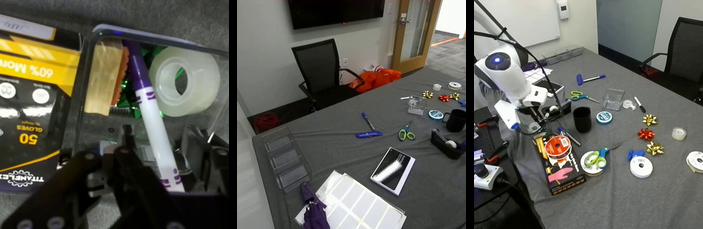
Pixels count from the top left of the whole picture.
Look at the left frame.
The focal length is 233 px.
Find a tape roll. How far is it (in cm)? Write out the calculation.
Pixel: (186, 80)
Endpoints: (153, 86), (220, 71)
Span in the image = √((220 - 153)² + (86 - 71)²) = 69 px
Real span ≈ 5.0 cm
Depth = focal length · real span / span in the image = 233 · 5.0 / 69 = 16.9 cm
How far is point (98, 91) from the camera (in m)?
0.17
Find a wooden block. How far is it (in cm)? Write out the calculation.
Pixel: (103, 76)
Endpoints: (97, 113), (110, 39)
Span in the image = √((110 - 97)² + (113 - 39)²) = 75 px
Real span ≈ 5.4 cm
Depth = focal length · real span / span in the image = 233 · 5.4 / 75 = 16.8 cm
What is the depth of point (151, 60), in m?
0.19
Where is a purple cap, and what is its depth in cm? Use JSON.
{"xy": [138, 70], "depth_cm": 18.3}
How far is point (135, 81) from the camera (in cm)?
18.4
